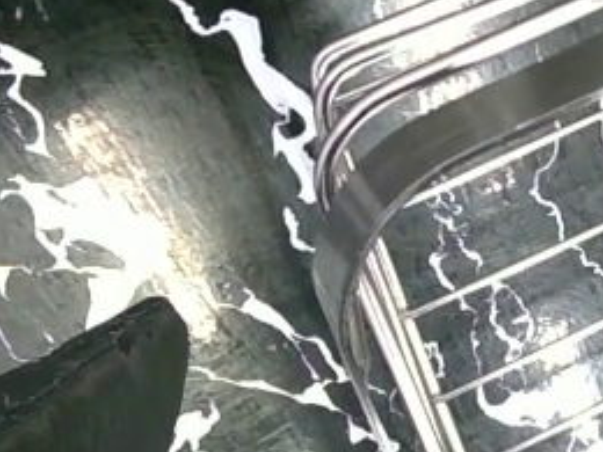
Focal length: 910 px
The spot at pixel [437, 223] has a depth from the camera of 24 cm.
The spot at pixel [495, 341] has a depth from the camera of 26 cm.
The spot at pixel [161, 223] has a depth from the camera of 23 cm.
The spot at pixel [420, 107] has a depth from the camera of 23 cm.
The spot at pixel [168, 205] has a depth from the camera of 22 cm.
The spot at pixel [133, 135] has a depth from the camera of 21 cm.
